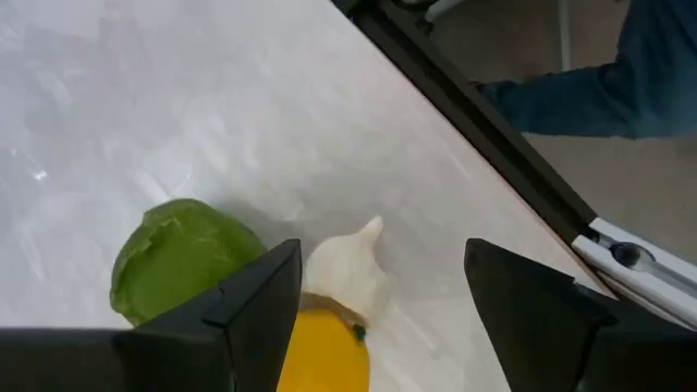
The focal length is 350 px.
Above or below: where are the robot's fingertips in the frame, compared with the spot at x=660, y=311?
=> Above
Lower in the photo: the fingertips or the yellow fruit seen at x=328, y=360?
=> The yellow fruit seen at x=328, y=360
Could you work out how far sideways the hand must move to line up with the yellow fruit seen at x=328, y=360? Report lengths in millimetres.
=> Left 19mm
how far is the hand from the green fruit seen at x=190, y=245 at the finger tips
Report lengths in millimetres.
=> 61mm
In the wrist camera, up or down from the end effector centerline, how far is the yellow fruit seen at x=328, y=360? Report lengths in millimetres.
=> Down 45mm
